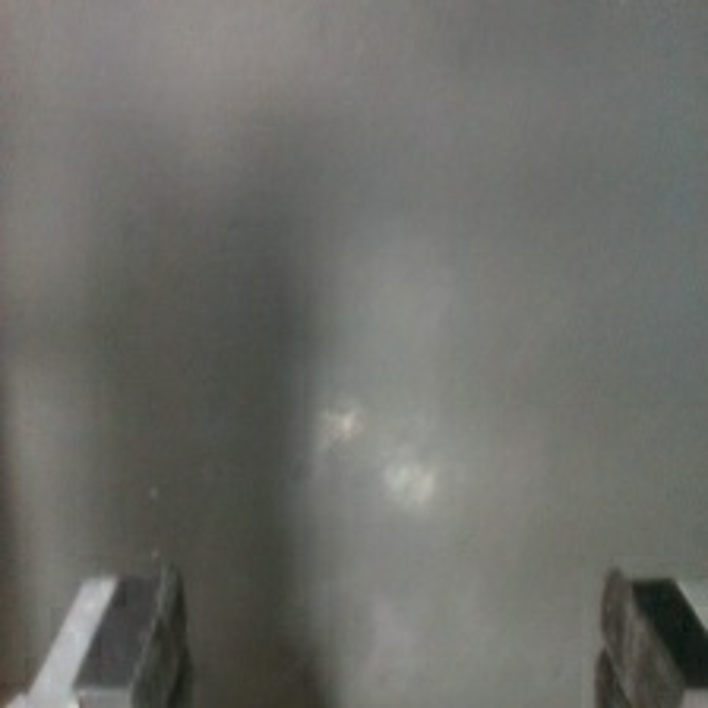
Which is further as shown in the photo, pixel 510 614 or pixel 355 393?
pixel 510 614

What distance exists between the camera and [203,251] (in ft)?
0.394

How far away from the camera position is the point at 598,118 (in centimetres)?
12.2

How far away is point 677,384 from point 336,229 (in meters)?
0.105

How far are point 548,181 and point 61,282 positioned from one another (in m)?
0.119

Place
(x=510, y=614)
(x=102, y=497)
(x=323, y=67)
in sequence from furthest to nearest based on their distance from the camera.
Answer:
1. (x=510, y=614)
2. (x=102, y=497)
3. (x=323, y=67)

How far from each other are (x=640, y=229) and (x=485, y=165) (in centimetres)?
4.5

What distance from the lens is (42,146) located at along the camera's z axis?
10.9cm

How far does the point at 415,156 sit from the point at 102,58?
7.0 cm

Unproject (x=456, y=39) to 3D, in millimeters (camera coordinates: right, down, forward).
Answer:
(22, -39, 113)

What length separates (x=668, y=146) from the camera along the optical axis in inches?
4.98

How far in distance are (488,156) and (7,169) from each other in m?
0.109

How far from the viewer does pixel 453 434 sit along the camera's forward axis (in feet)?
0.472

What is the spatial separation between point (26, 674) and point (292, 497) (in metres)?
0.086

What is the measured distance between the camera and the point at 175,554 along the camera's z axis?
0.470 feet

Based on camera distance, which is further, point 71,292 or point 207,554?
point 207,554

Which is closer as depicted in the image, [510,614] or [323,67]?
[323,67]

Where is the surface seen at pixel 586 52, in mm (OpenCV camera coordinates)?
(53, -39, 117)

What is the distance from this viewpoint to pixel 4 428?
0.127 metres

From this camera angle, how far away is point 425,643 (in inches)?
6.50

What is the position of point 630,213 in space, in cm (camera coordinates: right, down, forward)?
(7.1, -2.0, 13.1)

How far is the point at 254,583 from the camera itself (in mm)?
150

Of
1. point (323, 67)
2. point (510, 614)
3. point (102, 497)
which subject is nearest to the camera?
point (323, 67)
